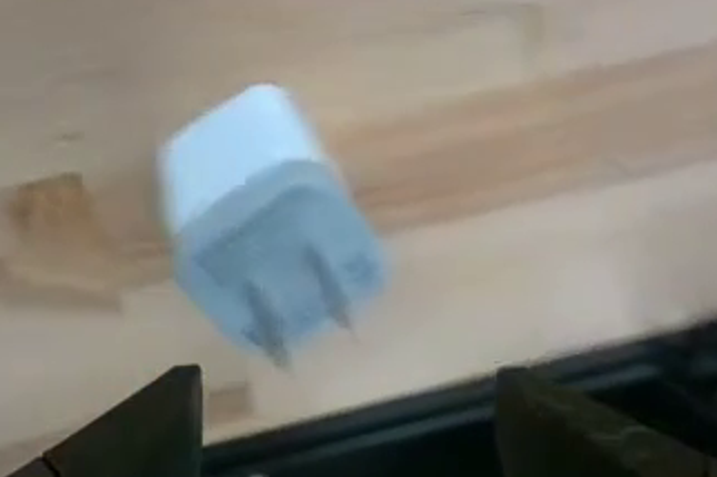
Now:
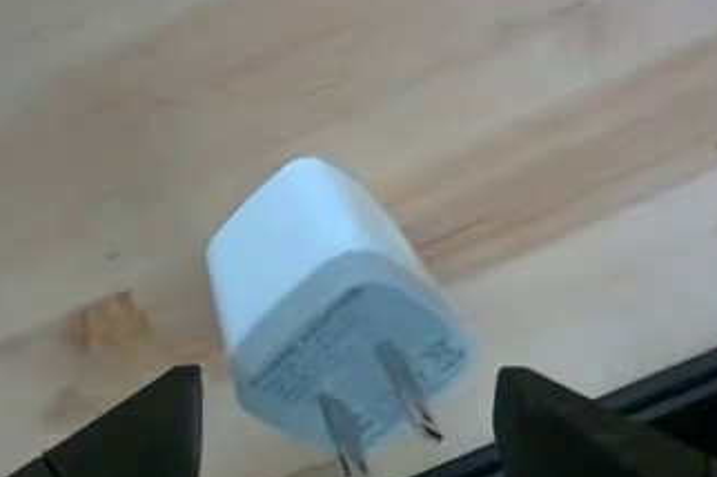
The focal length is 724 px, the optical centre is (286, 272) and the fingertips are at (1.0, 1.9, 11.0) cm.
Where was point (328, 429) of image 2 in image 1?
[253, 315]
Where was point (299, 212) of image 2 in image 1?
[255, 124]
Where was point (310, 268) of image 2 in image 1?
[261, 167]
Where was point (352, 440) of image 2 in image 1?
[275, 330]
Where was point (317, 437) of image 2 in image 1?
[237, 325]
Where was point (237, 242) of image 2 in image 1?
[194, 142]
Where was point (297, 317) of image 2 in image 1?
[243, 208]
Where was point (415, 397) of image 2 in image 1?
[329, 302]
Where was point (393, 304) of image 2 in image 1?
[325, 211]
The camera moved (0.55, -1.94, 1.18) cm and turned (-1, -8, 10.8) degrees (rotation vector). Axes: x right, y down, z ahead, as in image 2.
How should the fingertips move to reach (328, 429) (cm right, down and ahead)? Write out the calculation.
In image 1: (253, 315)
Lens distortion: small
Corrected for the turn = (253, 315) rotated by (1, 8, -10.8) degrees = (361, 298)
Disparity in y = 298 − 429 = -131 px
Pixels from centre = 298 − 272 = 26 px
Depth = (focal length × move down − pixels from centre × move ahead) ÷ disparity = (724 × (-1.94) − 26 × 1.18) ÷ (-131) = (-1404.56 − 30.68) ÷ (-131) = -1435.24 ÷ (-131) = 11.0 cm
Right of the camera = (x − centre x) × depth ÷ focal length = (328 − 286) × 11.0 ÷ 724 = 0.6 cm
Down from the camera = (y − centre y) × depth ÷ focal length = (429 − 272) × 11.0 ÷ 724 = 2.4 cm
Offset = (right, down, depth) − fingertips = (0.6, 2.4, 11.0) − (1.0, 1.9, 11.0) = (-0.4, 0.5, 0.0) cm
Would the fingertips close on that exact spot? yes
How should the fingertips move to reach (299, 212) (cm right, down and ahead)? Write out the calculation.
In image 1: (255, 124)
Lens distortion: small
Corrected for the turn = (255, 124) rotated by (1, 8, -10.8) degrees = (327, 110)
Disparity in y = 110 − 212 = -102 px
Pixels from centre = 110 − 272 = -162 px
Depth = (focal length × move down − pixels from centre × move ahead) ÷ disparity = (724 × (-1.94) − (-162) × 1.18) ÷ (-102) = (-1404.56 − (-191.16)) ÷ (-102) = -1213.4 ÷ (-102) = 11.9 cm
Right of the camera = (x − centre x) × depth ÷ focal length = (299 − 286) × 11.9 ÷ 724 = 0.2 cm
Down from the camera = (y − centre y) × depth ÷ focal length = (212 − 272) × 11.9 ÷ 724 = -1.0 cm
Offset = (right, down, depth) − fingertips = (0.2, -1.0, 11.9) − (1.0, 1.9, 11.0) = (-0.8, -2.9, 0.9) cm
Would the fingertips close on that exact spot? no
